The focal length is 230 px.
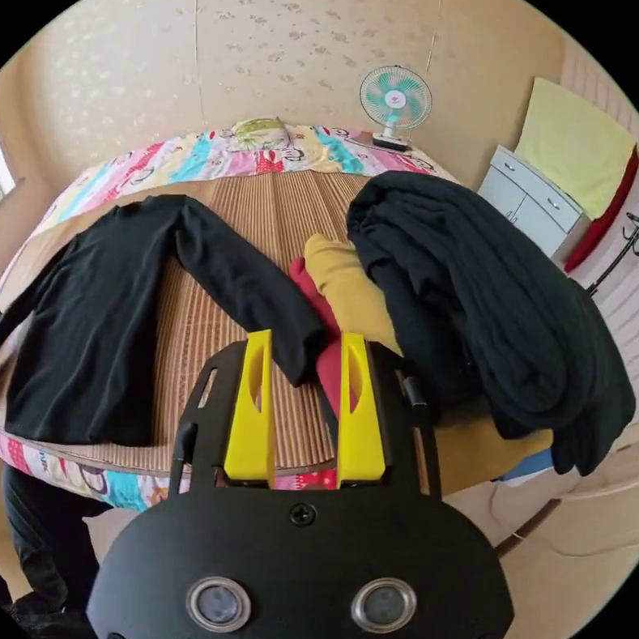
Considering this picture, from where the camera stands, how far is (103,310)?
1.058 feet

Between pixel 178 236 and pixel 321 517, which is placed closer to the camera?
pixel 321 517

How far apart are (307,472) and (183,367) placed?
237 mm

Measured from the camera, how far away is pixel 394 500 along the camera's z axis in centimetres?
4.4

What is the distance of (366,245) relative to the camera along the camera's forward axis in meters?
0.233

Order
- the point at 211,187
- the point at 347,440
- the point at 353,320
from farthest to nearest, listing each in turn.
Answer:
the point at 211,187
the point at 353,320
the point at 347,440

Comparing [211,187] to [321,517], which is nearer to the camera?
[321,517]

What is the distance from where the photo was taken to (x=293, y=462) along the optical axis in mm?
251

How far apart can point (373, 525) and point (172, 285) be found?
1.552 feet

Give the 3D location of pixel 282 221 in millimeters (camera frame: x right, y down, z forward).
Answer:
(-86, -236, 518)

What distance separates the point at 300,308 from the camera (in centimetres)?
30.4

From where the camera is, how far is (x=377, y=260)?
0.205 metres

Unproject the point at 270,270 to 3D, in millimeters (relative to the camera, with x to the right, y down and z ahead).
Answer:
(-83, -83, 376)

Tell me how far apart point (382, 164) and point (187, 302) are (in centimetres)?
94.4

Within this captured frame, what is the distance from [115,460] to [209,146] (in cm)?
129.7

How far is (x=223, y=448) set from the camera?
5.9cm

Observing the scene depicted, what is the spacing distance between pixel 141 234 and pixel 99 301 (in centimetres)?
21.9

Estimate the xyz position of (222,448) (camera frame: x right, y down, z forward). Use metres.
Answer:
(-0.030, 0.040, 0.059)

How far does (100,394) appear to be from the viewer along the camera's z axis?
0.244 m

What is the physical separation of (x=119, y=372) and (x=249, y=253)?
31.4 cm

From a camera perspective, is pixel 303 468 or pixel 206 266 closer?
pixel 303 468

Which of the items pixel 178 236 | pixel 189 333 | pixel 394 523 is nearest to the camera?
pixel 394 523

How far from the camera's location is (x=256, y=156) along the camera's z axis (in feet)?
2.612
